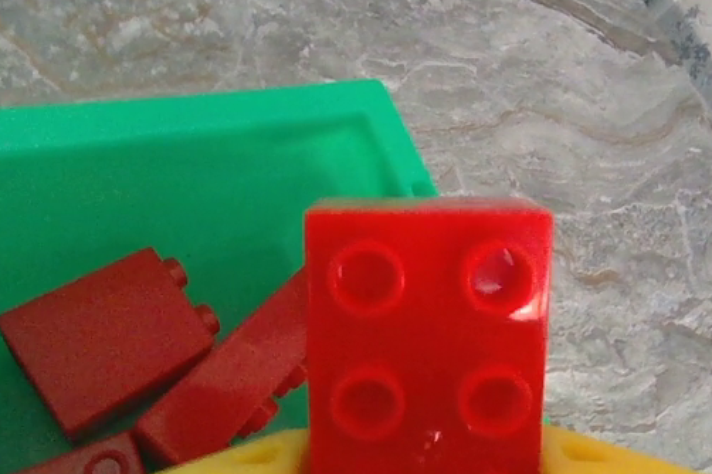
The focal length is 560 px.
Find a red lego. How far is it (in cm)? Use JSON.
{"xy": [104, 341], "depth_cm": 13.0}
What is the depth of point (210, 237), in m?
0.152
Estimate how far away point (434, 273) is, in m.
0.071
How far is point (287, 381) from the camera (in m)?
0.145
